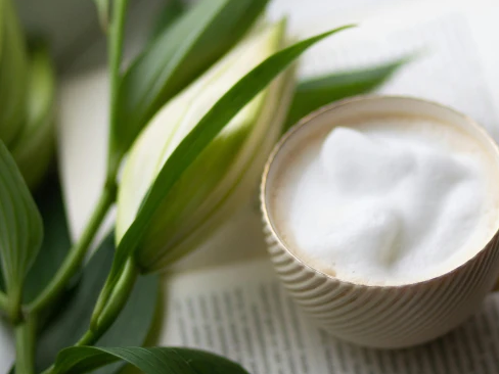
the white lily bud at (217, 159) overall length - 0.10 m
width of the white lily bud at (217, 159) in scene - 0.04 m
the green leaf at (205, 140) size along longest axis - 0.12 m
